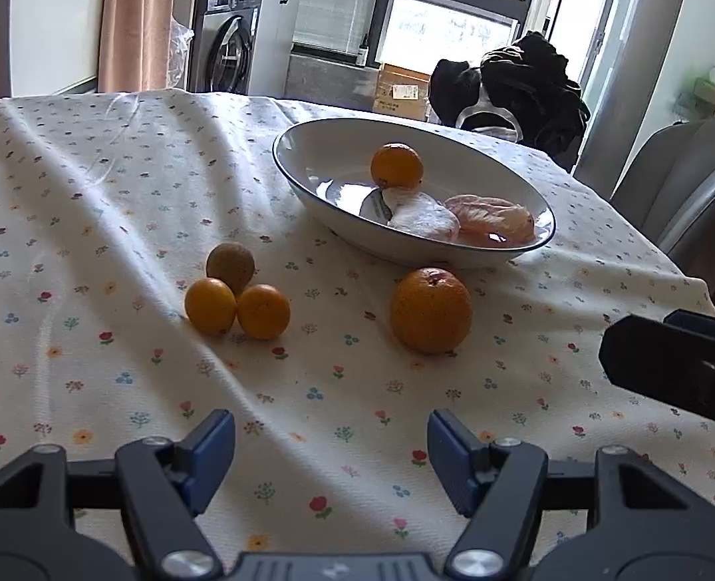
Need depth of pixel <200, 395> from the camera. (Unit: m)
About 0.190m.
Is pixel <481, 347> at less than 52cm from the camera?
Yes.
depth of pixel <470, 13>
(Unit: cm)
About 246.1cm.
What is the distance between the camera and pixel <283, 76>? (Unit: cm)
About 262.2cm.
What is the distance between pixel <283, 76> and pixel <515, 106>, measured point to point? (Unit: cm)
About 181.6cm.
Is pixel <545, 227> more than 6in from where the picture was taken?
Yes.
